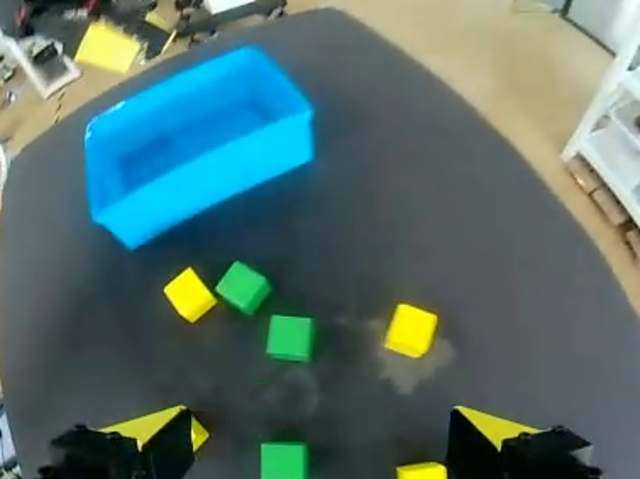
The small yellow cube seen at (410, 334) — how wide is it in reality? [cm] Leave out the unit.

3.2

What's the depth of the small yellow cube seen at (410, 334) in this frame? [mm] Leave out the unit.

260

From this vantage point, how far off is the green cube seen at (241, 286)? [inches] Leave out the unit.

11.1

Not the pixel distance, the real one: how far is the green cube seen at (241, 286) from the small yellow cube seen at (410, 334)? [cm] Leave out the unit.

13.7

